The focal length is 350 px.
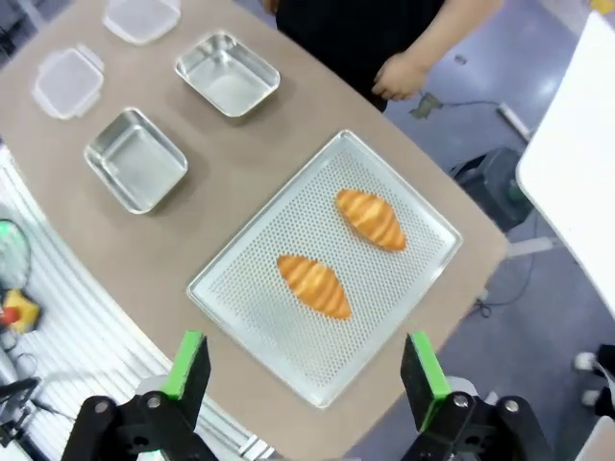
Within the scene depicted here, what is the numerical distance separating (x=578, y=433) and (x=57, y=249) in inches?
110.70

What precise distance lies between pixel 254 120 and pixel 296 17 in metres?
0.292

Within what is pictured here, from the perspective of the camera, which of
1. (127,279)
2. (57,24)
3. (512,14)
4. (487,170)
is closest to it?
(127,279)

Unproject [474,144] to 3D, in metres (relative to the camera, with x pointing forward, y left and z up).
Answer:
(1.687, -0.898, 0.502)

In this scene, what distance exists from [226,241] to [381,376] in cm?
35.6

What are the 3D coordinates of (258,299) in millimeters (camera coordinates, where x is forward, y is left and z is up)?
(565, 83, -102)

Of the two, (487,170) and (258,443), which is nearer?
(258,443)

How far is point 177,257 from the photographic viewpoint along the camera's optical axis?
0.560m

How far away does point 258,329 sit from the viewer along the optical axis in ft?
1.827

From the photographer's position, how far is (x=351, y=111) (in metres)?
0.637

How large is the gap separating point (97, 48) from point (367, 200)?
68.4 cm

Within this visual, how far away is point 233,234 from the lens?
0.577 metres

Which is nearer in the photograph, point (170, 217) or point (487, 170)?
point (170, 217)

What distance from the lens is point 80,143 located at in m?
0.567

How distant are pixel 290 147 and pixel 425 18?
37.8 centimetres

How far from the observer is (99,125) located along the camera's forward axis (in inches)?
22.70

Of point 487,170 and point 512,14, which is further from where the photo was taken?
point 512,14

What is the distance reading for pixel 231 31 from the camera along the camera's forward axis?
0.637 m

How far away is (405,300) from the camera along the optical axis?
1.934 feet

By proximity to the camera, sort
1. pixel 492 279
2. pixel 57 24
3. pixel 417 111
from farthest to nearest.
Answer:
pixel 417 111 > pixel 492 279 > pixel 57 24

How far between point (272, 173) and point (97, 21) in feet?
1.993

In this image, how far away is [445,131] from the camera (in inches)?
66.01

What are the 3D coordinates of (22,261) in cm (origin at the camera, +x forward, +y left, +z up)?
(64.2, 69.9, -6.0)
